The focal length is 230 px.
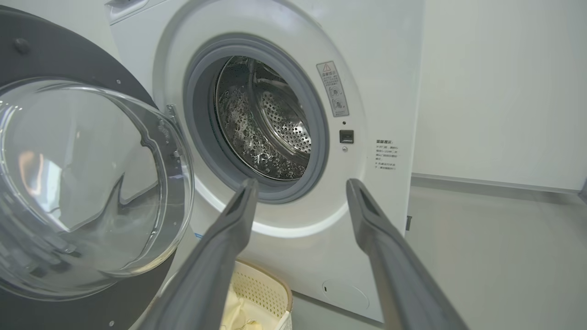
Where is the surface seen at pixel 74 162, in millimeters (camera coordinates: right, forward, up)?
(-250, 252, 22)

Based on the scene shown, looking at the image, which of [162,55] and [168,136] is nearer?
[168,136]

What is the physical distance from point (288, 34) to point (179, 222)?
33.1 cm

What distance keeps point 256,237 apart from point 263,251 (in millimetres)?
49

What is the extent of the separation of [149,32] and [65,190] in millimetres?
338

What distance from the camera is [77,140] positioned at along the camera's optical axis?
258 millimetres

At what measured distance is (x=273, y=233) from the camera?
0.52 metres

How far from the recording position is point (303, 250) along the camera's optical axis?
19.68 inches

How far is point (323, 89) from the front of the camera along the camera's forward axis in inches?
12.94

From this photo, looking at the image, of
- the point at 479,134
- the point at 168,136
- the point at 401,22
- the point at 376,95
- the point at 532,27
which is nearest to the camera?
the point at 401,22

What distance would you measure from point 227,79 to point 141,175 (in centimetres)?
36.4

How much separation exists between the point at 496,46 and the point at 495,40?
0.061ft

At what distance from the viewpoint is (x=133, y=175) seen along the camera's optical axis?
1.030 feet

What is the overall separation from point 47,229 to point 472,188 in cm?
124.9

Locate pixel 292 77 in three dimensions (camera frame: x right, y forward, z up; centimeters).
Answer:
(0.0, 33.4, 15.4)

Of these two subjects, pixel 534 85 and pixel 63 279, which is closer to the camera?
pixel 63 279

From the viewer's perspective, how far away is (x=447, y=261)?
2.159 ft

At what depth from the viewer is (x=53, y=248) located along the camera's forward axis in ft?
0.73

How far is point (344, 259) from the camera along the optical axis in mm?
457

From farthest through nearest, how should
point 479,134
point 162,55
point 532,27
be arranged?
point 479,134 > point 532,27 > point 162,55

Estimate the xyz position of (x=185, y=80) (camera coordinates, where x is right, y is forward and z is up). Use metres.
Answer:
(-0.213, 0.449, 0.203)

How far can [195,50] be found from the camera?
0.41 metres

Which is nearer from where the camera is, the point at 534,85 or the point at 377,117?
the point at 377,117
